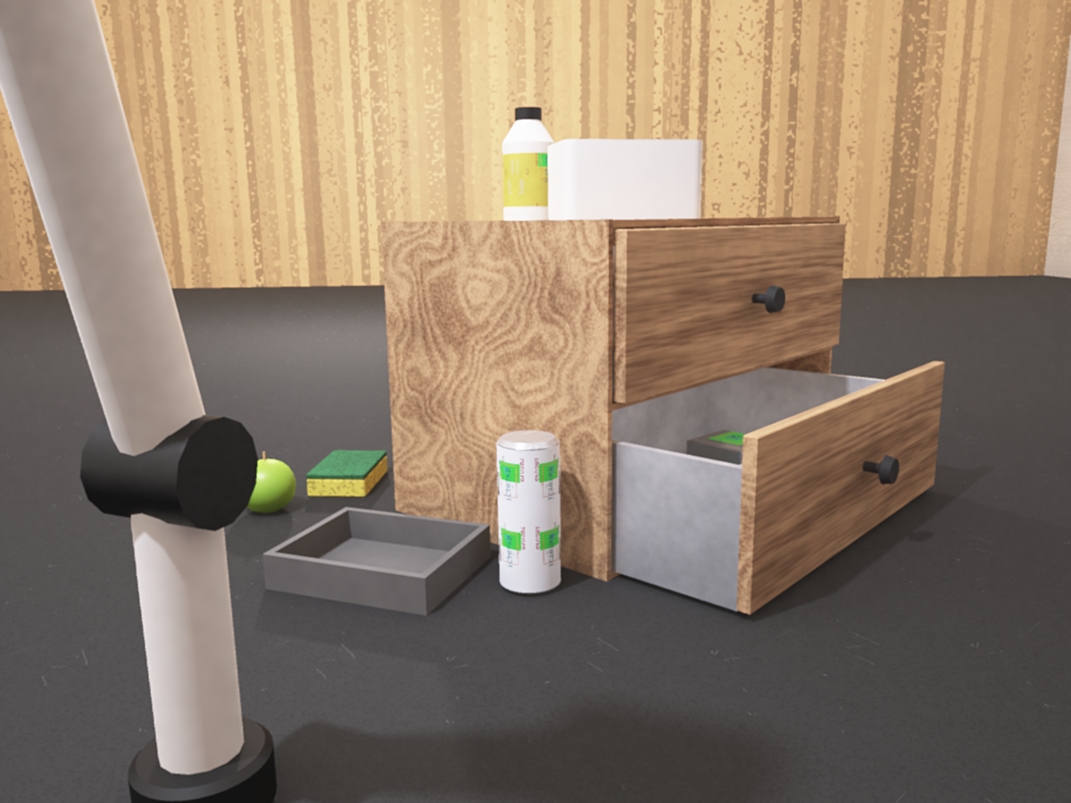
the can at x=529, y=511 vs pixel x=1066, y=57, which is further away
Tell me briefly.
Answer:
I think pixel x=1066, y=57.
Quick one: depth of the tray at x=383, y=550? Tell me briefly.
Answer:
Close to 2.7 feet.
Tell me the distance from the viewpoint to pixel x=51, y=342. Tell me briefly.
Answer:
Close to 7.7 feet.
